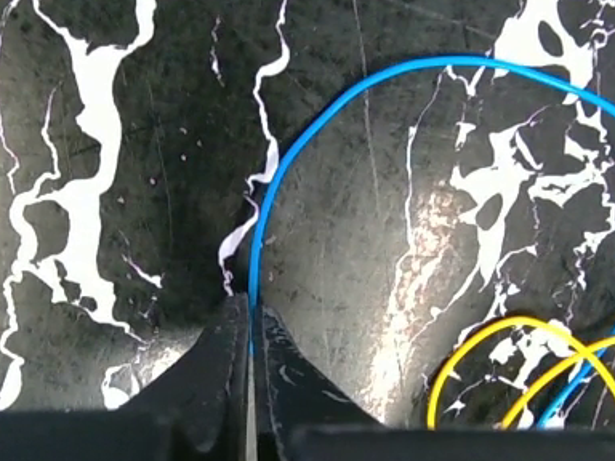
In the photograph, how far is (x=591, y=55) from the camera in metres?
0.155

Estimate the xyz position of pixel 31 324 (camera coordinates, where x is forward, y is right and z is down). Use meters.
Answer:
(0.139, -0.064, 0.022)

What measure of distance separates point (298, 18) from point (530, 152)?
67mm

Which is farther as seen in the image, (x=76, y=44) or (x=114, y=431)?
(x=76, y=44)

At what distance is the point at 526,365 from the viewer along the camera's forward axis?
0.179 meters

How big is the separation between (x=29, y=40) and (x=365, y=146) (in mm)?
76

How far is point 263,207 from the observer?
5.71 inches

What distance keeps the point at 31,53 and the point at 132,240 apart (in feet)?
0.147

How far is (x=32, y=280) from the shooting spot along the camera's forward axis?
0.136 m

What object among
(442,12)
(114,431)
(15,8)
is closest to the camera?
(114,431)

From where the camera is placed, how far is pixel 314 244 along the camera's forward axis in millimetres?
151

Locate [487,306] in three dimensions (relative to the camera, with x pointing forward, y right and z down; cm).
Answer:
(17.0, 4.8, 2.0)

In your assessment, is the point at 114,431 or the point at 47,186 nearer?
the point at 114,431

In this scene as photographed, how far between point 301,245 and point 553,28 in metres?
0.078

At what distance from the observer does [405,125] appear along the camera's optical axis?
14.8 centimetres

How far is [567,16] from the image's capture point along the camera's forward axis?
150mm

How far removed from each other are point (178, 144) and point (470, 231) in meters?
0.076

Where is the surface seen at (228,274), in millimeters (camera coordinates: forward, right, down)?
(148, -19, 11)

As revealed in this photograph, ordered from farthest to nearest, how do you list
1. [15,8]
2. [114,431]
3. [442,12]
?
1. [442,12]
2. [15,8]
3. [114,431]

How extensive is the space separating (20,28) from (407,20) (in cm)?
8.2

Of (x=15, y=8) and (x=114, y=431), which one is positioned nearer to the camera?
(x=114, y=431)

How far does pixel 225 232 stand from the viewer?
0.145 metres

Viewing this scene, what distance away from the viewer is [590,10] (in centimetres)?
15.1
